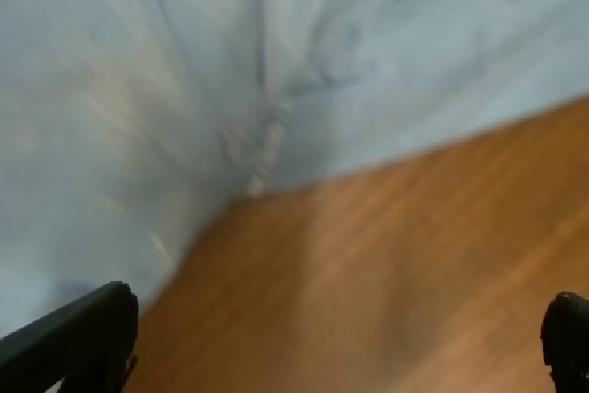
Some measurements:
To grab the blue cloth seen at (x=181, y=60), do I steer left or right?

Left.

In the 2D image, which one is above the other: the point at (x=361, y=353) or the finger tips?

The finger tips.

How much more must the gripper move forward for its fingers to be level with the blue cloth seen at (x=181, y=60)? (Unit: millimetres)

107 millimetres.

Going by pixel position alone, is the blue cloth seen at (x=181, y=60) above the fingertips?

Yes.

